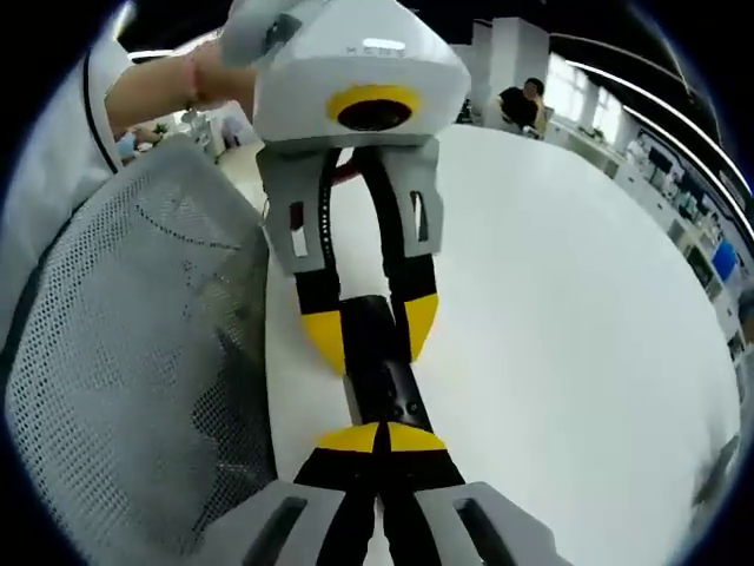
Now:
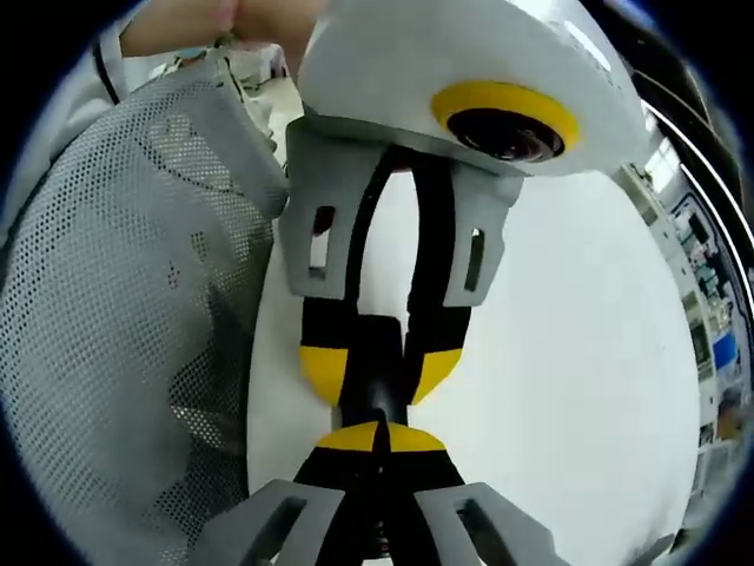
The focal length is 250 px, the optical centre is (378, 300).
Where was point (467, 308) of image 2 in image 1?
[427, 255]
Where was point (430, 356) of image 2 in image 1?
[410, 304]
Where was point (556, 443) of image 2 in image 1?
[574, 374]
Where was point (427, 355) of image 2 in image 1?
[407, 304]
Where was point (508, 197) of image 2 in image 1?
[430, 160]
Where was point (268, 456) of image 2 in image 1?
[294, 445]
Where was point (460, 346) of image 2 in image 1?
[434, 290]
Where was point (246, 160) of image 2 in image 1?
[231, 210]
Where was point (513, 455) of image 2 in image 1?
[532, 393]
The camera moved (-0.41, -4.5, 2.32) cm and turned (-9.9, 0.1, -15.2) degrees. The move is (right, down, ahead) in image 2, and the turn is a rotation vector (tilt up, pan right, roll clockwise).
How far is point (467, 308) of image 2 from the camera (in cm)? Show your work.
In image 1: (427, 255)
Lens distortion: small
Corrected for the turn = (427, 255) rotated by (9.9, -0.1, 15.2) degrees = (445, 224)
Parallax in y = 224 − 308 = -84 px
Pixels from centre = 224 − 300 = -76 px
Depth = (focal length × move down − pixels from centre × move ahead) / parallax = (250 × (-4.5) − (-76) × 2.32) / (-84) = (-1125 − (-176.32)) / (-84) = -948.68 / (-84) = 11.3 cm
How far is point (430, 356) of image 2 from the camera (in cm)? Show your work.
In image 1: (410, 304)
Lens distortion: small
Corrected for the turn = (410, 304) rotated by (9.9, -0.1, 15.2) degrees = (413, 269)
Parallax in y = 269 − 356 = -87 px
Pixels from centre = 269 − 300 = -31 px
Depth = (focal length × move down − pixels from centre × move ahead) / parallax = (250 × (-4.5) − (-31) × 2.32) / (-87) = (-1125 − (-71.92)) / (-87) = -1053.08 / (-87) = 12.1 cm
